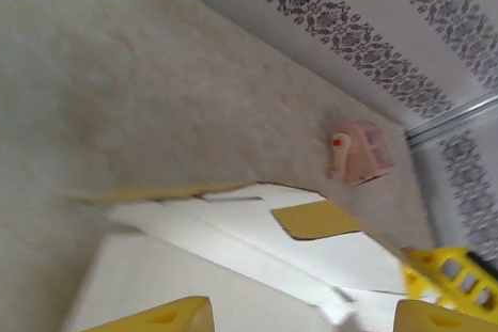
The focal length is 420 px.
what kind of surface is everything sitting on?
a mottled beige-grey surface
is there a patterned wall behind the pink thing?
yes, there is
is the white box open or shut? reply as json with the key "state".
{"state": "open"}
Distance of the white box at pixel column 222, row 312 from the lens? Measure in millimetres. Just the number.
358
